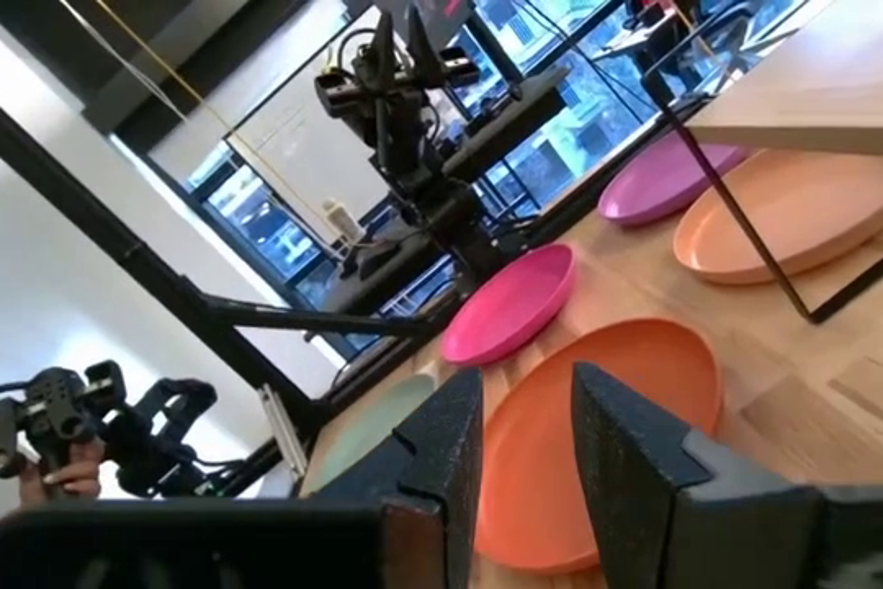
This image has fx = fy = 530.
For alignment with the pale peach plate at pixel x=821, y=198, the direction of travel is right.
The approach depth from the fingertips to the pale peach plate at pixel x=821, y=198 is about 31.5 cm.
